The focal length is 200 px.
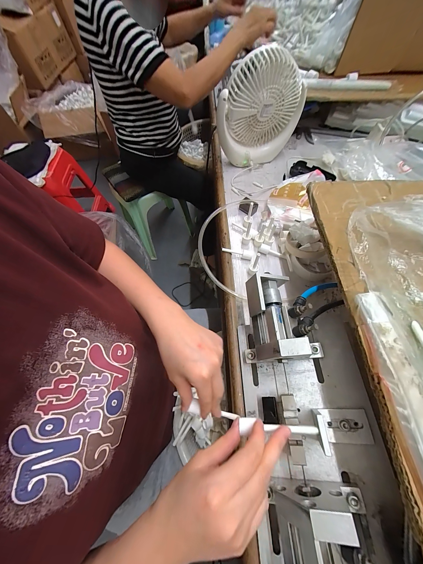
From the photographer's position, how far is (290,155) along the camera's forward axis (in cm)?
58.8

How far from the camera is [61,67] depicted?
1.773 metres

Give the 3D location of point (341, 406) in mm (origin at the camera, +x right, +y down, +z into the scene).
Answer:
(169, 162, 266)

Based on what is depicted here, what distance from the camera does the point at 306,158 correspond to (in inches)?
22.65

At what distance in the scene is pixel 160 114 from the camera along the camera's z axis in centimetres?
69.5

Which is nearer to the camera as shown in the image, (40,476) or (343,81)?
(40,476)

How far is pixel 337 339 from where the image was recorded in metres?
0.307

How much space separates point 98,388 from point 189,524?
5.17 inches

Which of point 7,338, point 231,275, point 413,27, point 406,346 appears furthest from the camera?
point 413,27

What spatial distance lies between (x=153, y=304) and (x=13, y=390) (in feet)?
0.476

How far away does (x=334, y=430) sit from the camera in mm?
255

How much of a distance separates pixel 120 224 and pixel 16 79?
157.5 centimetres

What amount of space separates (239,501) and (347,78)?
33.14 inches

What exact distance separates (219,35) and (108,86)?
615mm

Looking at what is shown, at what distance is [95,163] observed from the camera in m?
1.498

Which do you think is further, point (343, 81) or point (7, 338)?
point (343, 81)

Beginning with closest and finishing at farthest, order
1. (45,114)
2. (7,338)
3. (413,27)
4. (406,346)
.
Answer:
(7,338), (406,346), (413,27), (45,114)

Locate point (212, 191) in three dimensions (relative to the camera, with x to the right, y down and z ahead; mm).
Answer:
(5, -375, 850)

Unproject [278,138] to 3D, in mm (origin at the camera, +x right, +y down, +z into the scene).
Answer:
(170, -363, 518)

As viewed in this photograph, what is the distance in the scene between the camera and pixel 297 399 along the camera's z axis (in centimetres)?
28.6

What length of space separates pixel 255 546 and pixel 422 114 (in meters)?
0.963

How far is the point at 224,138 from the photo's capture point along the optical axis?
502mm

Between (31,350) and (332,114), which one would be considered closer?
(31,350)
